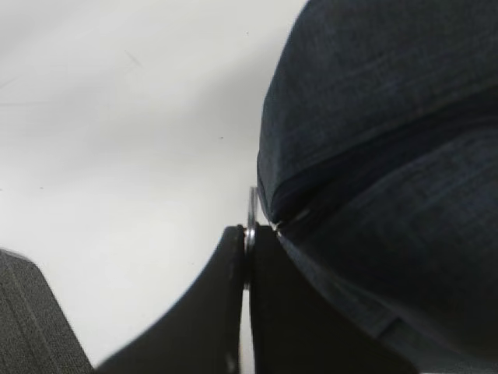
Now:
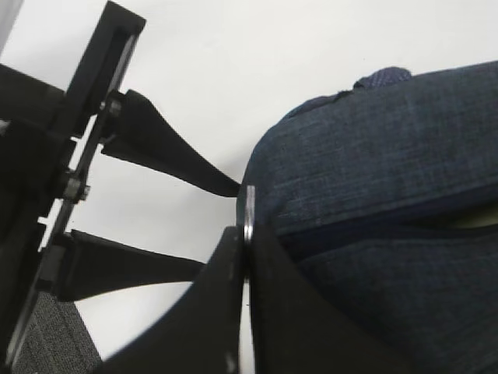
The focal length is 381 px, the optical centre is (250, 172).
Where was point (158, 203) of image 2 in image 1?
[137, 164]
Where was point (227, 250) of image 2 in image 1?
on the gripper
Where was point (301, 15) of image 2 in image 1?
out of view
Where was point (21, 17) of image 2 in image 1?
out of view
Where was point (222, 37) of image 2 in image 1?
out of view
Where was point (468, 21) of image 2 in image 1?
out of view
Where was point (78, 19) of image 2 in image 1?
out of view
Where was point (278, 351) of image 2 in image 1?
on the gripper
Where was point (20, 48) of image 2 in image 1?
out of view
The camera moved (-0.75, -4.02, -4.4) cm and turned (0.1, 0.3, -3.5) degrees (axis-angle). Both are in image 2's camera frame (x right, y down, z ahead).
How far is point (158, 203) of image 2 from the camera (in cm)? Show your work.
Same point in image 1: (137, 164)
Lens distortion: small
Without the rotation = (137, 164) rotated by (-0.1, -0.3, 3.5) degrees = (136, 158)
Parallax in y = 158 - 203 = -45 px
Pixels from centre = 158 - 172 = -14 px
Depth = (focal length * move down - pixels from centre * move ahead) / parallax = (381 * (-4.02) - (-14) * (-4.4)) / (-45) = (-1531.62 - 61.6) / (-45) = -1593.22 / (-45) = 35.4 cm
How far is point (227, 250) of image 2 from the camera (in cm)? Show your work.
Same point in image 1: it moves with the camera, so can't triangulate
Depth by eye ~ 9.9 cm
